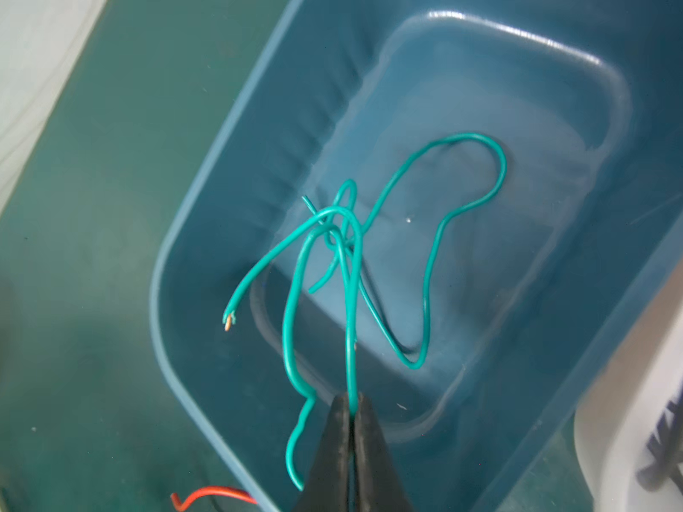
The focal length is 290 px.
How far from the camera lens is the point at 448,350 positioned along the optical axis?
0.147m

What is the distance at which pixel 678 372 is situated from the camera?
0.233 feet

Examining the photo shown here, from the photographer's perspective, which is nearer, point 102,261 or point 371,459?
point 371,459

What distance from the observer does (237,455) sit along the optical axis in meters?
0.117

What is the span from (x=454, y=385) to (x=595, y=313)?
7.7cm

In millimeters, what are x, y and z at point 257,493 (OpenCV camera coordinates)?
(-31, 83, 111)

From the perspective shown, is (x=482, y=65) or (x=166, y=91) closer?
(x=482, y=65)

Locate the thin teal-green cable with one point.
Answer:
(430, 265)

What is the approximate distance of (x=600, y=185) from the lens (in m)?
0.126

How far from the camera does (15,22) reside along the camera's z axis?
0.947 ft

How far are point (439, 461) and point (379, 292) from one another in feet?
0.253

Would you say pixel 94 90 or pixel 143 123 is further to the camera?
pixel 94 90

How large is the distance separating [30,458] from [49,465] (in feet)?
0.096

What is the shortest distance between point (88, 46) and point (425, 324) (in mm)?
422

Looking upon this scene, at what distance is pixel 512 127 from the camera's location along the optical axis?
0.143 metres

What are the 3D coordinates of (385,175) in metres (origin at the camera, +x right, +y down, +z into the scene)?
(0.026, -0.045, 0.167)

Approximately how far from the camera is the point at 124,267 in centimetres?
25.1

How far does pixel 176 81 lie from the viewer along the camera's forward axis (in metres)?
0.248
